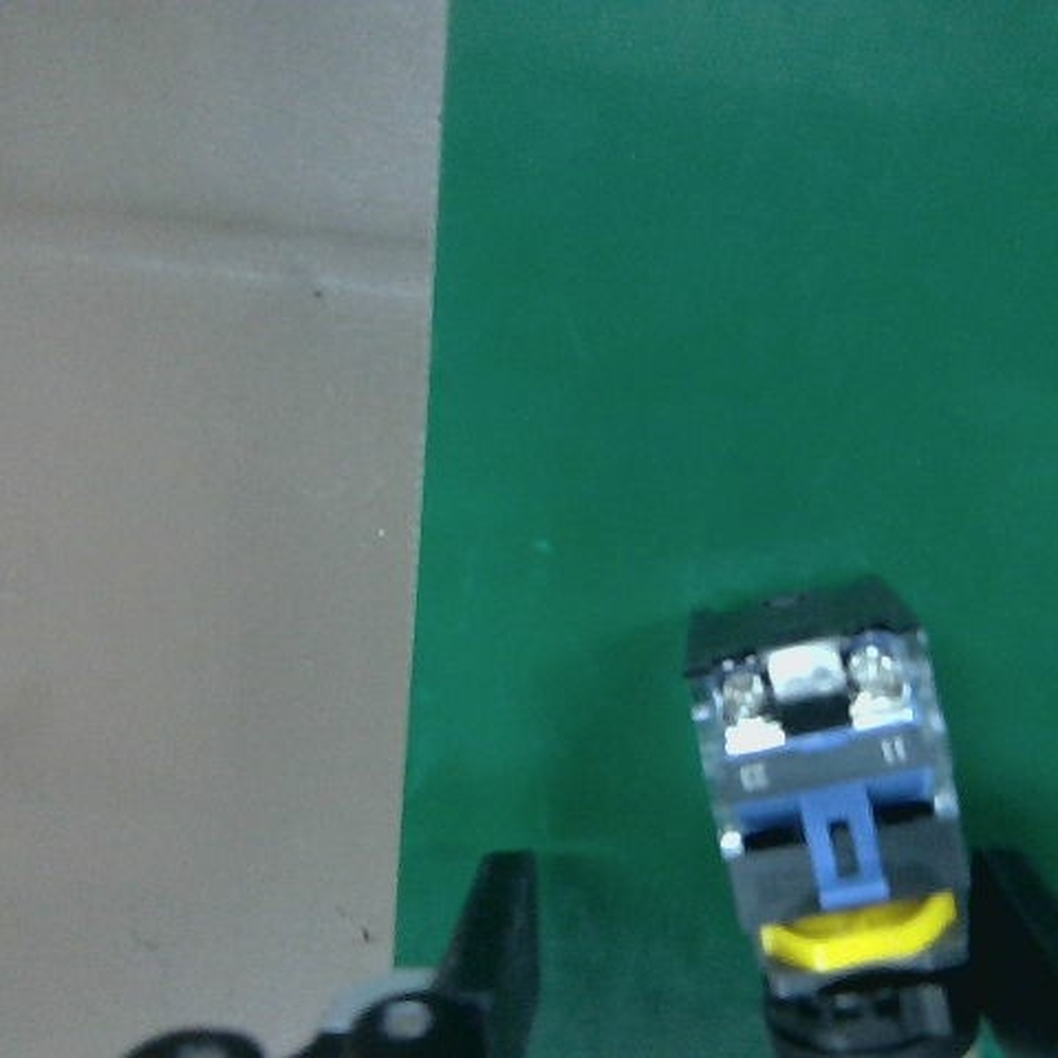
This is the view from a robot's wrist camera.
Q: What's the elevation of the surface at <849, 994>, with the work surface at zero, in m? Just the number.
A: 0.020
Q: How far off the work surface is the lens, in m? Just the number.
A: 0.144
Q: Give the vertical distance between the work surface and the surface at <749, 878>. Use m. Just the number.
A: 0.020
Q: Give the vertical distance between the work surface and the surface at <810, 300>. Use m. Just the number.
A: 0.000
